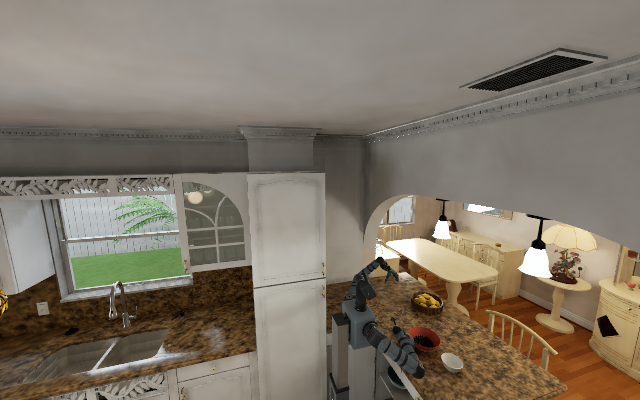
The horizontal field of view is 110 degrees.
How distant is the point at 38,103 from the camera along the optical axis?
44.48 inches

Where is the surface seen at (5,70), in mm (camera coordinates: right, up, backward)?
(-1035, 426, -747)

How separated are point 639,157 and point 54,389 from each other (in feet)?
10.219

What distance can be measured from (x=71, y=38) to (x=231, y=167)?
1.655 meters

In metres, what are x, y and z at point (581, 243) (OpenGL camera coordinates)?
(3.298, -0.549, -2.863)

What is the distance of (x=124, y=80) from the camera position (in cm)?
84.4

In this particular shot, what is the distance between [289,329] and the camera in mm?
1814

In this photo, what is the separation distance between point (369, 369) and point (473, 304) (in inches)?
107.06

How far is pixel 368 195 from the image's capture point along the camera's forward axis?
2.531 meters

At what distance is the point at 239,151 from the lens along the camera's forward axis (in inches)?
86.68

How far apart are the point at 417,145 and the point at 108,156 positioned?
8.354ft

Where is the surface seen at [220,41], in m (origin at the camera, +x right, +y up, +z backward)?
(-0.258, 0.411, -0.588)

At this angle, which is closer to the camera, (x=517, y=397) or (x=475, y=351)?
(x=517, y=397)

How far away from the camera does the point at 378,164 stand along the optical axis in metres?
2.292

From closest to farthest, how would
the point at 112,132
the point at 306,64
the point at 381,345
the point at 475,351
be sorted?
the point at 306,64
the point at 381,345
the point at 475,351
the point at 112,132

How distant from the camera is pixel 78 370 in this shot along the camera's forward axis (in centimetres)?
183.1

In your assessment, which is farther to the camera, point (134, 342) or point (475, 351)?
point (134, 342)

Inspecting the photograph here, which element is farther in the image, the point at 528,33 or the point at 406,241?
the point at 406,241

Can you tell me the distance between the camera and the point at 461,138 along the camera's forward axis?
1.362m

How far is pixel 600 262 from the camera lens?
300.9cm

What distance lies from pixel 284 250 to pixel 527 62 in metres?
1.580

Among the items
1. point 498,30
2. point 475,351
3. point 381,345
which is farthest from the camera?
point 475,351

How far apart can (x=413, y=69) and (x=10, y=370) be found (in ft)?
10.060
